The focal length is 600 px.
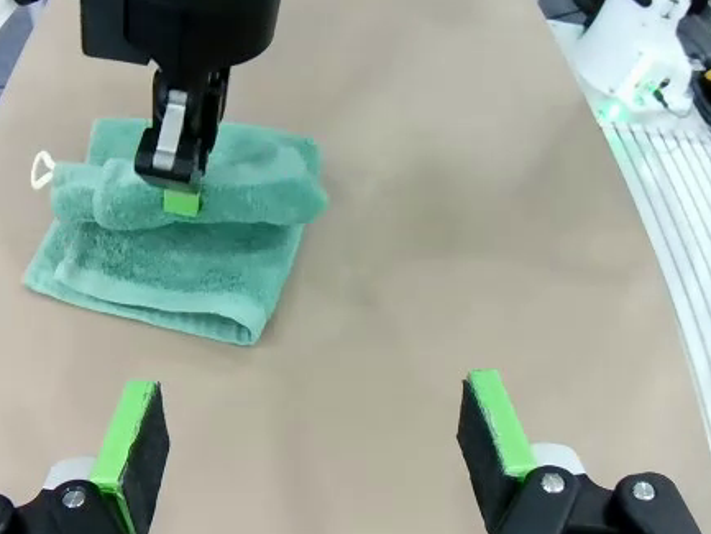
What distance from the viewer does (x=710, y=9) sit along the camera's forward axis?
2.769 m

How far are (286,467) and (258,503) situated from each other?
1.14 inches

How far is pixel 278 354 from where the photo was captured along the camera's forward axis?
15.51 inches

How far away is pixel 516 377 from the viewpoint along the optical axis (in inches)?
16.22

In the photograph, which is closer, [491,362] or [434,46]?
[491,362]

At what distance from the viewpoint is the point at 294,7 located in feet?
1.999

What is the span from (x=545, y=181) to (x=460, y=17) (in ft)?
0.835

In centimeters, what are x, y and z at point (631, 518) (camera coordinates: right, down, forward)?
(4.8, 4.4, 9.0)

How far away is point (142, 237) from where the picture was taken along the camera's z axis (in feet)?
1.371

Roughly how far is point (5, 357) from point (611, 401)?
434 millimetres

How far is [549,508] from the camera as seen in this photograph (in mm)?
93

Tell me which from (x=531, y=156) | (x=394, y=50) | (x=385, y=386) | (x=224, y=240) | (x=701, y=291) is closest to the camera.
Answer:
(x=385, y=386)

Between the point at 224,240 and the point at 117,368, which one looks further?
the point at 224,240

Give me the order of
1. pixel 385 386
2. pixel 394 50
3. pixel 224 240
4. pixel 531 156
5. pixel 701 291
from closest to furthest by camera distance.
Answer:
pixel 385 386, pixel 224 240, pixel 531 156, pixel 394 50, pixel 701 291

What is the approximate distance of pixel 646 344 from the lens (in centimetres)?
44.3

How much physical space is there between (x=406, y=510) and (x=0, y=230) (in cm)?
36.0

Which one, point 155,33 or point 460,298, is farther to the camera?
point 460,298

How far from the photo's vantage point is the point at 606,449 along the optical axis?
39.0 centimetres

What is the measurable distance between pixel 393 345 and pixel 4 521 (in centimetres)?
33.9

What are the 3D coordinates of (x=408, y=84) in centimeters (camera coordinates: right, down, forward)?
(5.3, -17.8, 56.4)

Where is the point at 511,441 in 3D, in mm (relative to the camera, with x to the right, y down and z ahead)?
(31, 35, 113)

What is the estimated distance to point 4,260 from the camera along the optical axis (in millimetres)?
393

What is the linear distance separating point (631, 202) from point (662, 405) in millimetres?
202
